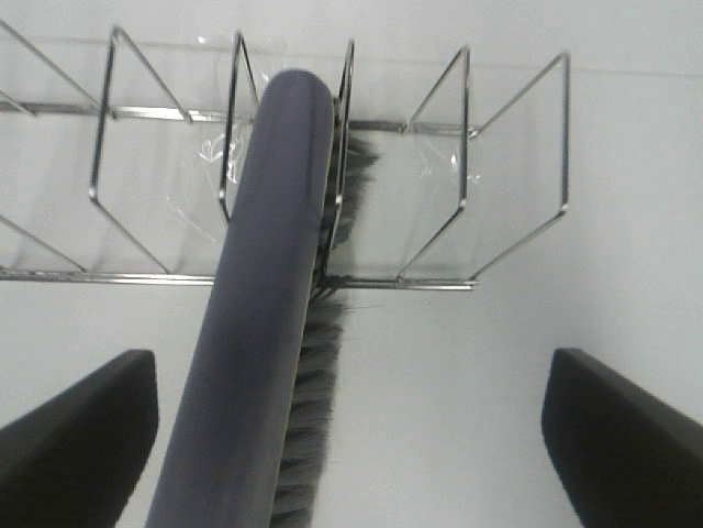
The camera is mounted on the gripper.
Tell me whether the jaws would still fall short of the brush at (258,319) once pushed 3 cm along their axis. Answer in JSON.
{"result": true}
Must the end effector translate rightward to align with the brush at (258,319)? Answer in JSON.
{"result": false}
